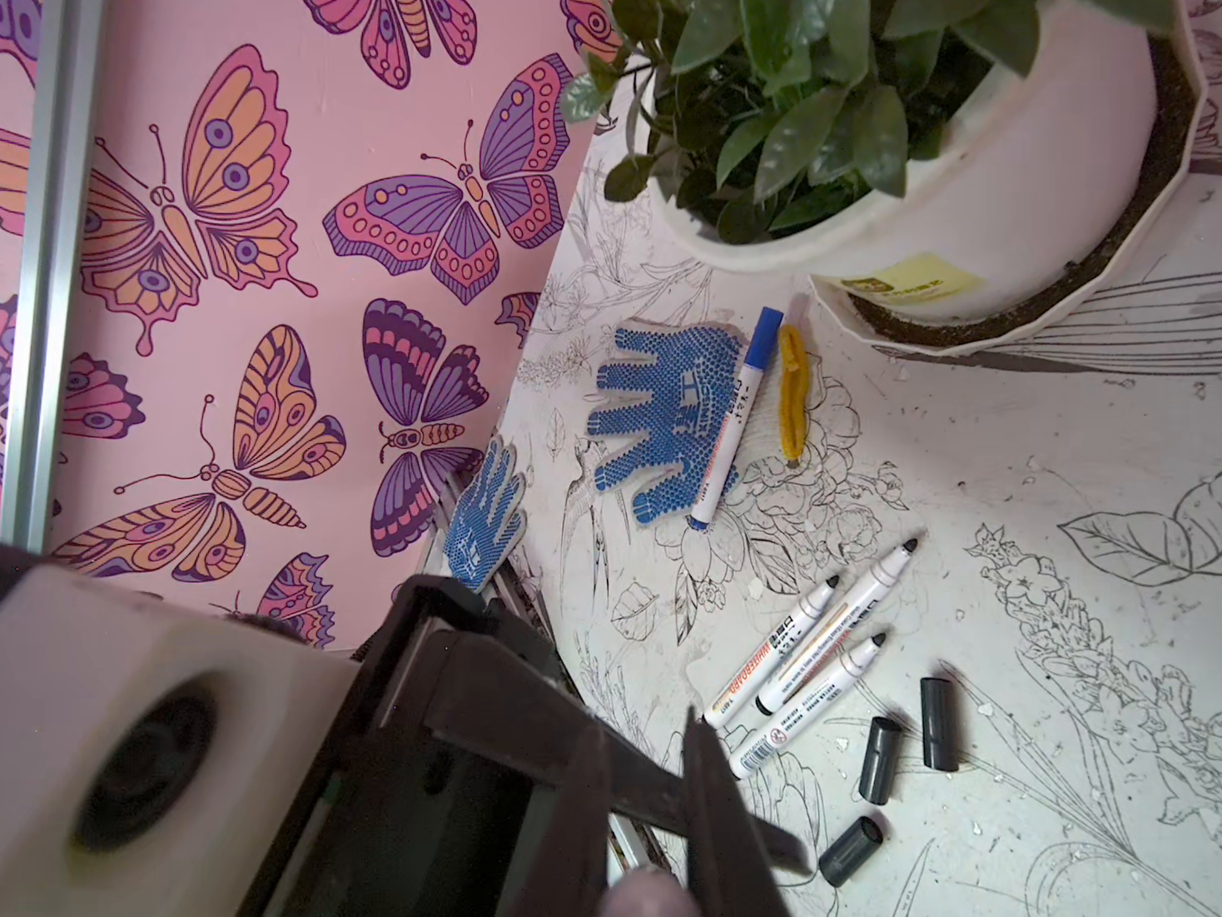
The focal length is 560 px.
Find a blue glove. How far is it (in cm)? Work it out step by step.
Location: (677, 363)
Endpoints: (637, 518), (677, 328)
Span in the image = √((677 - 637)² + (518 - 328)²) = 194 px
Physical span ≈ 13.7 cm
Distance = focal length · physical span / span in the image = 560 · 13.7 / 194 = 39.5 cm
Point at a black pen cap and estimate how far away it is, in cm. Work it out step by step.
Location: (854, 845)
Endpoints: (824, 876), (877, 825)
Span in the image = √((877 - 824)² + (876 - 825)²) = 74 px
Physical span ≈ 3.6 cm
Distance = focal length · physical span / span in the image = 560 · 3.6 / 74 = 27.2 cm
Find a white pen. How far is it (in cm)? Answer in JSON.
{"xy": [787, 634], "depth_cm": 30.8}
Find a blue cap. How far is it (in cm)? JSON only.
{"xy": [766, 336], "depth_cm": 33.8}
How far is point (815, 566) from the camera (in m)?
0.31
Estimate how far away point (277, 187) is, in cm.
51.9
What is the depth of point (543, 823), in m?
0.14
